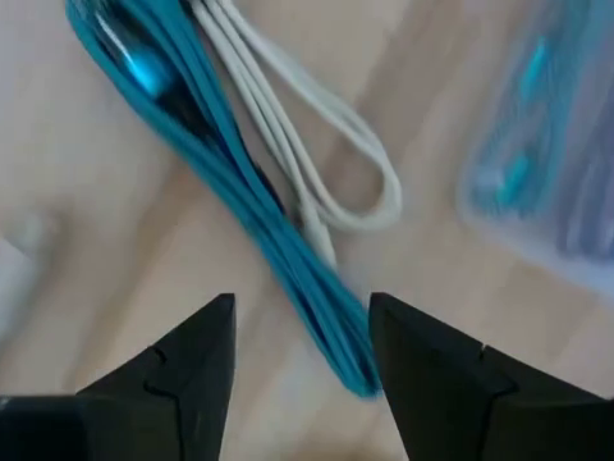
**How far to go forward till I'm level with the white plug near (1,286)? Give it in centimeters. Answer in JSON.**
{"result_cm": 1.6}

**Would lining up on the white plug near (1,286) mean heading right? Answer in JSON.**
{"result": false}

